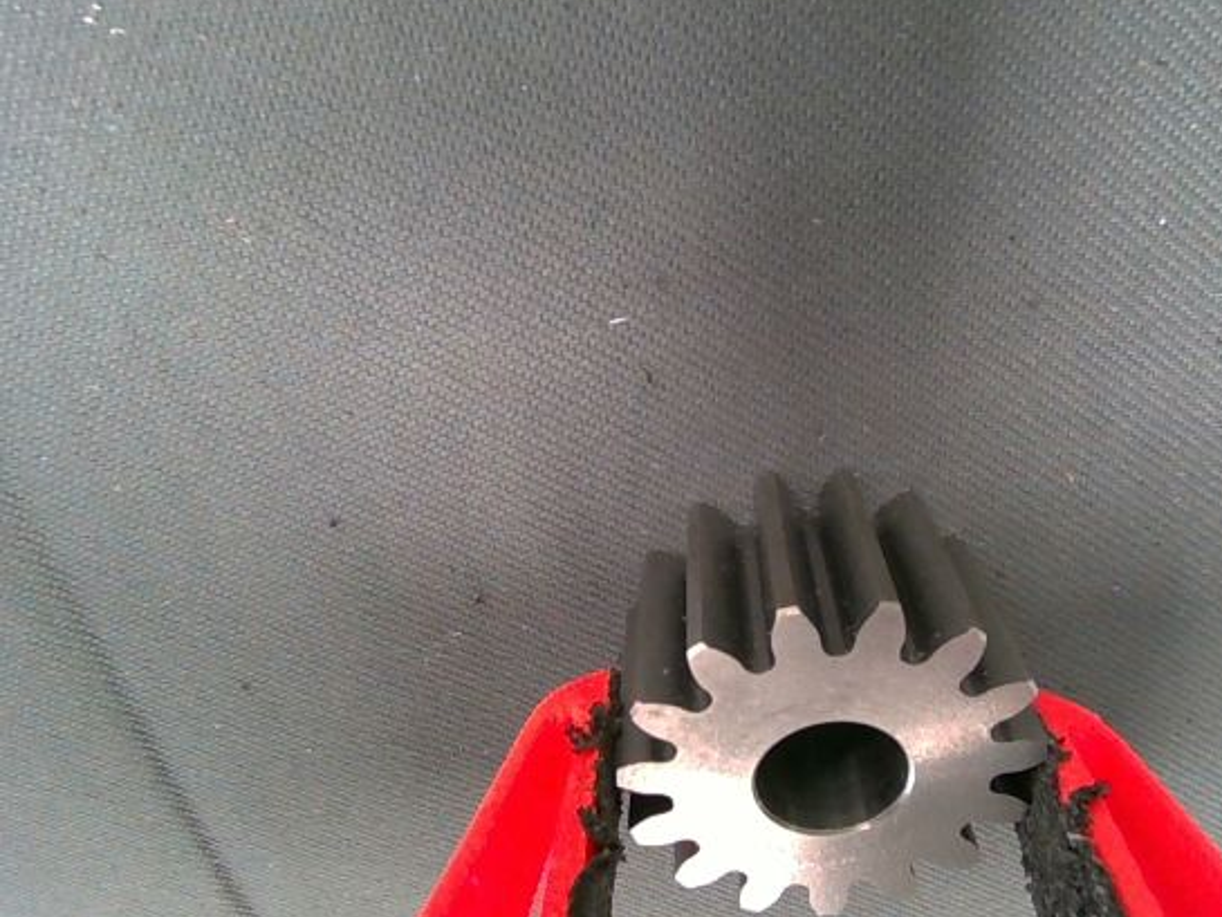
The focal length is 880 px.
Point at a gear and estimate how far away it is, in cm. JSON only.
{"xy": [824, 702], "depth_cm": 7.8}
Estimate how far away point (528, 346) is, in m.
0.087
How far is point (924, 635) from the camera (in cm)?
7.9
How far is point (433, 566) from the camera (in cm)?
9.9
